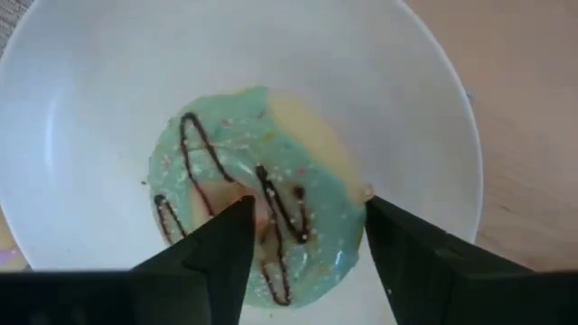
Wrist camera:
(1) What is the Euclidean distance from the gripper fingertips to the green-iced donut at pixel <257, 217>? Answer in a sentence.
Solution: The gap from the gripper tips to the green-iced donut at pixel <257, 217> is around 2.3 cm.
